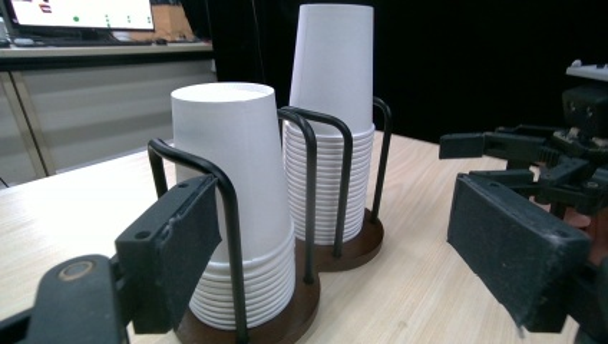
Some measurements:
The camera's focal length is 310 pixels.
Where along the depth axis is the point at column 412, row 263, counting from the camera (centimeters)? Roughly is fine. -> 27 centimeters
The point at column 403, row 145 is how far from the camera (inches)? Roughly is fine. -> 21 inches
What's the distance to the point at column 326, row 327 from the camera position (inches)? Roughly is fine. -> 8 inches
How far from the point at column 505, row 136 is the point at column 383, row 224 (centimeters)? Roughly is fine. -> 14 centimeters
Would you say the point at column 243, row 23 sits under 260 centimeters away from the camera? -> yes
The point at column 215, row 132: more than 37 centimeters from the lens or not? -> no
